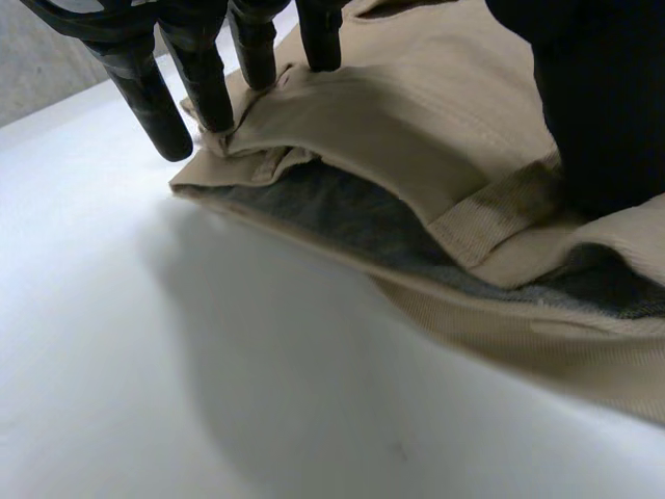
Between the spot at pixel (x=120, y=135) and the spot at pixel (x=229, y=350), the one closer to the camera is the spot at pixel (x=229, y=350).
Between the spot at pixel (x=88, y=277) and the spot at pixel (x=372, y=437), the more distant from the lens is the spot at pixel (x=88, y=277).
Of the spot at pixel (x=298, y=403) and the spot at pixel (x=92, y=165), the one sitting further away is the spot at pixel (x=92, y=165).
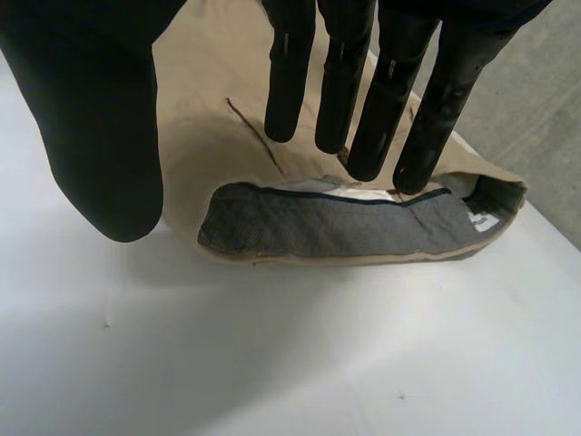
Between the spot at pixel (x=493, y=83) and the spot at pixel (x=579, y=180), the one closer to the camera is the spot at pixel (x=579, y=180).
